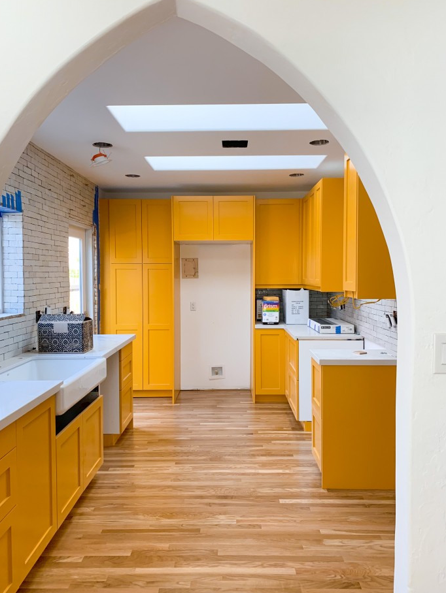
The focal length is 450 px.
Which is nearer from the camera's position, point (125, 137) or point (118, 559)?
point (118, 559)

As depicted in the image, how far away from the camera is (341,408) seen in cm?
304

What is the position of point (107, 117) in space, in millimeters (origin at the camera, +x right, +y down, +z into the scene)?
(-767, -1188, 2992)

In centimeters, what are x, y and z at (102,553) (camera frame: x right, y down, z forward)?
(-62, 134, 234)

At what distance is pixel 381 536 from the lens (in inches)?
97.7

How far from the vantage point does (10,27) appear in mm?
1195

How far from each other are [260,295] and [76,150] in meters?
2.87

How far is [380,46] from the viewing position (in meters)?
1.22

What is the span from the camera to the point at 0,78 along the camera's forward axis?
1.19 metres

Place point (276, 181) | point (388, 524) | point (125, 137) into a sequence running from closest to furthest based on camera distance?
point (388, 524) → point (125, 137) → point (276, 181)

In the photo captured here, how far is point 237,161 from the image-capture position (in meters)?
4.48

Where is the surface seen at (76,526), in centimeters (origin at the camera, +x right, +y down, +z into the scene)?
(-84, 132, 260)

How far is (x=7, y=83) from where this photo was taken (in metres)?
1.20

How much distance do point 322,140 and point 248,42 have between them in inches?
93.4

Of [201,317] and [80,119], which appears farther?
[201,317]

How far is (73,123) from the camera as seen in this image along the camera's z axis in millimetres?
3088

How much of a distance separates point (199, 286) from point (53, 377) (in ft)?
9.34

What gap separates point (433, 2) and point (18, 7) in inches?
43.8

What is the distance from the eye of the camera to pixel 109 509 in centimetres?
280

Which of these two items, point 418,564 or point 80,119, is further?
point 80,119

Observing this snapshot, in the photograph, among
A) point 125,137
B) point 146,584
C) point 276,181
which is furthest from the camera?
point 276,181

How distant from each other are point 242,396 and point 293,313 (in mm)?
1181

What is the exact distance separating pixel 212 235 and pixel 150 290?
990 mm
